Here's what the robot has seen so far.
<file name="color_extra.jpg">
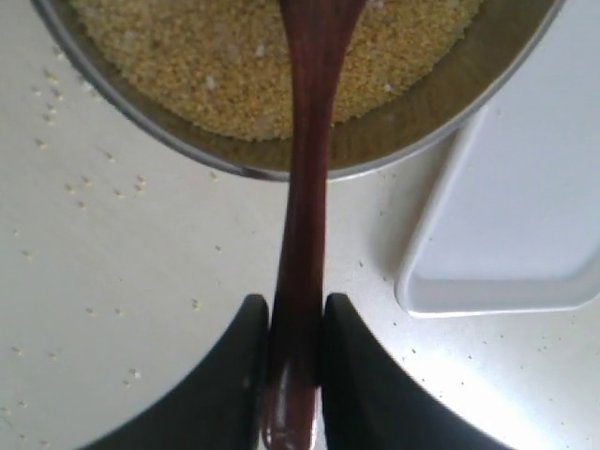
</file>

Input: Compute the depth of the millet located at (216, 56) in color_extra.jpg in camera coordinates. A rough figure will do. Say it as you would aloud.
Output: twelve centimetres
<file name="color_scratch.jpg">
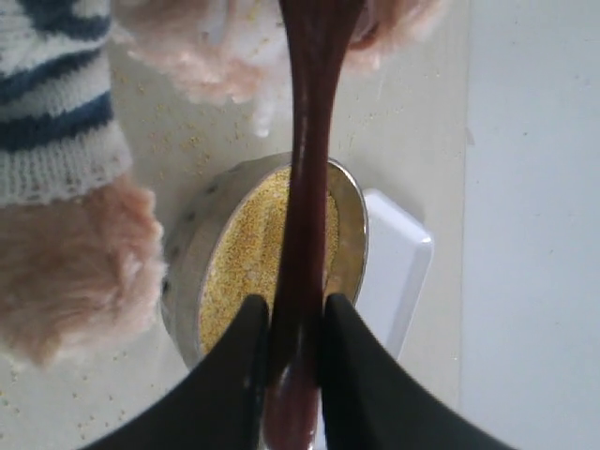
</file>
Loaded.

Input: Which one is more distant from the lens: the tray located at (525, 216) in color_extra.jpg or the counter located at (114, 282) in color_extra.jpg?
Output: the tray
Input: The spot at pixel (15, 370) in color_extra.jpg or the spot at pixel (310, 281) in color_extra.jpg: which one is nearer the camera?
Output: the spot at pixel (310, 281) in color_extra.jpg
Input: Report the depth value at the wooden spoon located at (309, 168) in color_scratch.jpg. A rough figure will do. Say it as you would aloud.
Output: eleven centimetres
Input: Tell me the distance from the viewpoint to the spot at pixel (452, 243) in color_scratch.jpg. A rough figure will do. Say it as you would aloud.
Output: sixty centimetres
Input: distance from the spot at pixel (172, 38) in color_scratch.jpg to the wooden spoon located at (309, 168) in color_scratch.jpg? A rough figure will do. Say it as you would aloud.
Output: five centimetres
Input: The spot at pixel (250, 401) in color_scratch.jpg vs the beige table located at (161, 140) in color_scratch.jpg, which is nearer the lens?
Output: the spot at pixel (250, 401) in color_scratch.jpg
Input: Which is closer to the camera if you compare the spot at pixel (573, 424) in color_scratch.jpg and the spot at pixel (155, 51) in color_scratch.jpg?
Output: the spot at pixel (155, 51) in color_scratch.jpg
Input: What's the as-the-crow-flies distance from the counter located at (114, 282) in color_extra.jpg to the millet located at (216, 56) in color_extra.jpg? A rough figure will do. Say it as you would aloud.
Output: twelve centimetres
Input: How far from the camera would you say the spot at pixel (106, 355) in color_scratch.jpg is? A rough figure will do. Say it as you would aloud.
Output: twenty-four centimetres
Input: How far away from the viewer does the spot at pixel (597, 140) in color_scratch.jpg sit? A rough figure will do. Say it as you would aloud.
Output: forty-seven centimetres
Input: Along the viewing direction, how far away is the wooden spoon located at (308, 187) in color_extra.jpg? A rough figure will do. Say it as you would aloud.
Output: eleven centimetres
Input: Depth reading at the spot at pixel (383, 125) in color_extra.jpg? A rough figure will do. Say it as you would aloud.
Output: fourteen centimetres
